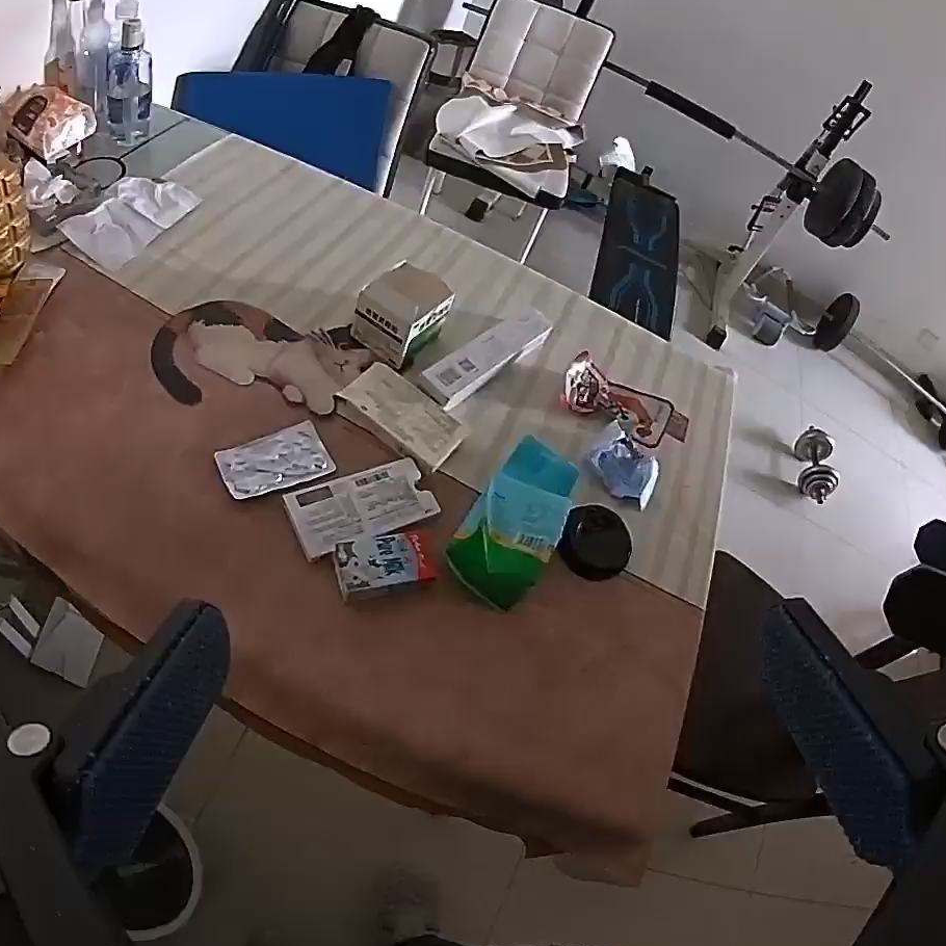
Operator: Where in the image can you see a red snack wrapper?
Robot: (583,384)
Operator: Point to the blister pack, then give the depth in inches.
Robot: (276,463), 24.4 in
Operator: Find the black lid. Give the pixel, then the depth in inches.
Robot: (595,541), 26.8 in
